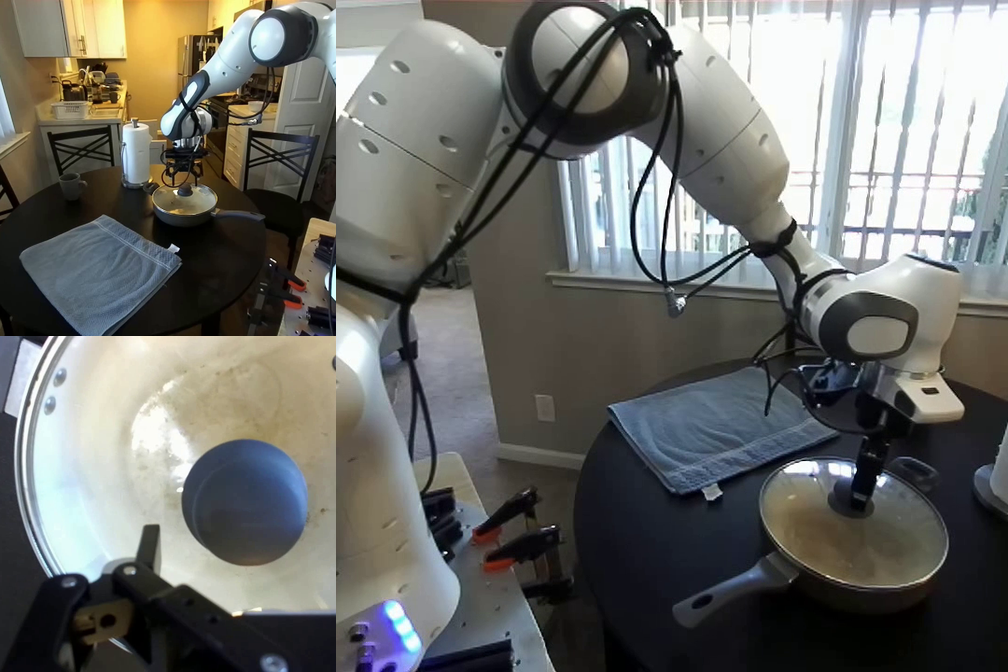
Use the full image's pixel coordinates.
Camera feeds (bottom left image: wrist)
- How wide is the knob located at 244,502 where the fingers would close on it in inches? Tell me briefly.
- Roughly 2.5 inches.
- Camera distance of the knob located at 244,502 in inches? Tell me briefly.
- Somewhere near 6.6 inches.
